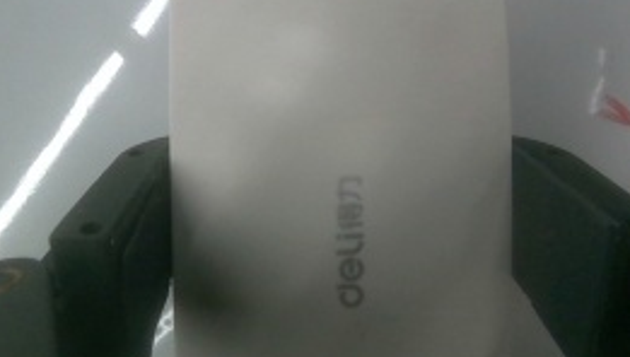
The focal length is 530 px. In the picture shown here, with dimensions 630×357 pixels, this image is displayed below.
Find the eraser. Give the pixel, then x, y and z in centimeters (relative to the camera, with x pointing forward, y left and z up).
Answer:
[339,150], at (8.4, -0.4, 0.5)

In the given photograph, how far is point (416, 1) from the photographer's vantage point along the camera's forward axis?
0.275ft

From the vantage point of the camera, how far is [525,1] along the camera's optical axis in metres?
0.125

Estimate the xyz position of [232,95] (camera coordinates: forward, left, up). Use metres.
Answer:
(0.083, 0.013, 0.013)

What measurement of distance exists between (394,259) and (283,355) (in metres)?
0.024

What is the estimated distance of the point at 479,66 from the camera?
3.35 inches

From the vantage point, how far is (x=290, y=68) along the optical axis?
0.083 meters

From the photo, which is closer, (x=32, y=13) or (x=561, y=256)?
(x=561, y=256)

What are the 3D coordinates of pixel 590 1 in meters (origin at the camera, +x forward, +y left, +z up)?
(0.127, -0.066, 0.043)

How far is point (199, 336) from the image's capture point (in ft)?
0.282

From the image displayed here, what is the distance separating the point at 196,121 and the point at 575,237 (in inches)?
2.31

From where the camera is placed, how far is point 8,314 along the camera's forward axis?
59mm

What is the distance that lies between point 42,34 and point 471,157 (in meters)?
0.128

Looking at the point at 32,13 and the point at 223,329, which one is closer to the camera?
the point at 223,329

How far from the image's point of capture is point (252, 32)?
8.3 centimetres

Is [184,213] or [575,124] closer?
[184,213]

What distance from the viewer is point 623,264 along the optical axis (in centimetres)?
6.8
